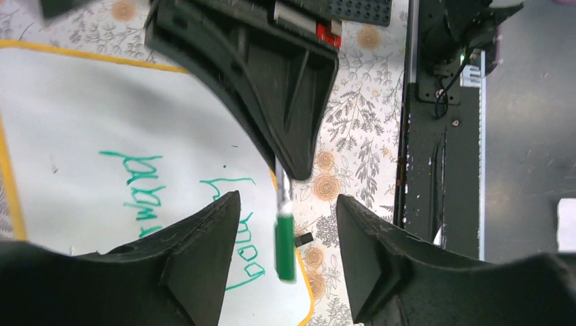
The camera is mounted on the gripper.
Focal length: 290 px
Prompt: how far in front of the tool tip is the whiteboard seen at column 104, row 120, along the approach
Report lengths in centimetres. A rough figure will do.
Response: 12

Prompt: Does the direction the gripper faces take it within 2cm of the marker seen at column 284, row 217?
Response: No

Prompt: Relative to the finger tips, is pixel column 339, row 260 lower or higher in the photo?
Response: Lower

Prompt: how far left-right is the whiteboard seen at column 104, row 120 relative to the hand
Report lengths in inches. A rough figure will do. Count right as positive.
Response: -7

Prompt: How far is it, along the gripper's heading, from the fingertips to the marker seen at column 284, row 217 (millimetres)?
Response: 11

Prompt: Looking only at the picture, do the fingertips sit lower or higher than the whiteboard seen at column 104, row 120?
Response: Lower

